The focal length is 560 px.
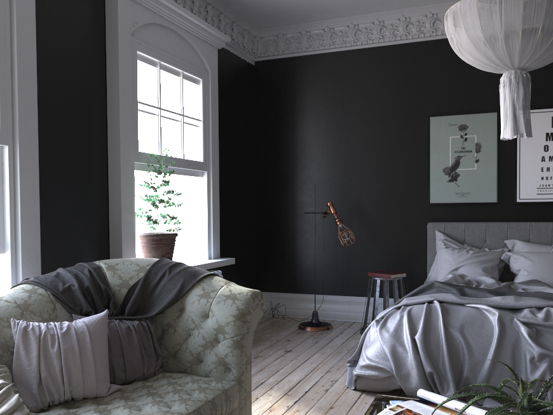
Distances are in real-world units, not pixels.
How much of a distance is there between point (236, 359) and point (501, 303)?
7.51ft

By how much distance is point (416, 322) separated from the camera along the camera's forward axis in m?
4.45

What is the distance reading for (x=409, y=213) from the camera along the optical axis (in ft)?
23.3

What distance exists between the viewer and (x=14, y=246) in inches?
148

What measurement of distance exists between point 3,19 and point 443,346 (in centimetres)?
381

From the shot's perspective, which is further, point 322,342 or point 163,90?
point 322,342

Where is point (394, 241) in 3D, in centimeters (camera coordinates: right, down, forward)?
(149, 43, 717)

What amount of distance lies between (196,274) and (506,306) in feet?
8.12

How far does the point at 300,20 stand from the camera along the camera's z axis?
736 centimetres

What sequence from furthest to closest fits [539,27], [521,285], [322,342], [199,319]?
[322,342] → [521,285] → [199,319] → [539,27]

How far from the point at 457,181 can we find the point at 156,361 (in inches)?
184

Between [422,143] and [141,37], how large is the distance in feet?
12.0

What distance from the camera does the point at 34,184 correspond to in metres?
3.88

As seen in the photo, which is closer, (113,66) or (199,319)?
(199,319)

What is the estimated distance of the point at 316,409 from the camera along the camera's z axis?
4.07m

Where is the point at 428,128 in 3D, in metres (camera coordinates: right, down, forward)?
(1.86, -0.97, 6.97)

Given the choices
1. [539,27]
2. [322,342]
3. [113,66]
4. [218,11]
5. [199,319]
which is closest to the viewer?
[539,27]

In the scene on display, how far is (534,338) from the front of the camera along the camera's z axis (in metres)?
4.06

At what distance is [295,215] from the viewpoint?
301 inches

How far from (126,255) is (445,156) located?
406 centimetres

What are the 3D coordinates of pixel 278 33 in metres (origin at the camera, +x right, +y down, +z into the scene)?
(0.02, -2.33, 7.65)

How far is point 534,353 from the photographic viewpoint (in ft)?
13.2

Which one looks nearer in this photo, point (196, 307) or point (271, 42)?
point (196, 307)
